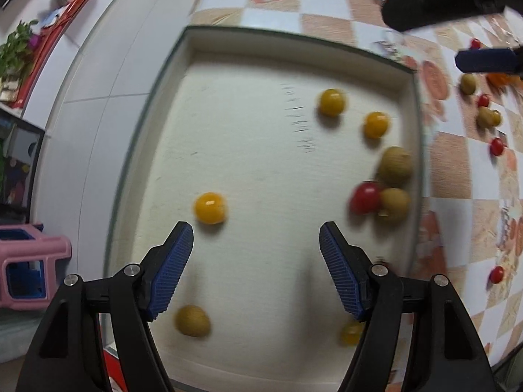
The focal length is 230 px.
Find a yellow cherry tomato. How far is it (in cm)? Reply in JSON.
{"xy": [209, 205], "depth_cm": 14.4}
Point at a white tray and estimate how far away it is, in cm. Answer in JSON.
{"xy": [230, 123], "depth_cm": 17.7}
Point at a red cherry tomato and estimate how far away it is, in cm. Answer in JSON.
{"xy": [364, 200], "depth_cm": 14.1}
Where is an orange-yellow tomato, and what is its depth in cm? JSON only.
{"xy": [377, 121], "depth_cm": 15.4}
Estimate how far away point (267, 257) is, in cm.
15.2
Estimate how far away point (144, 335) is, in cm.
4.4
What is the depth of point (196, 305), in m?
0.145
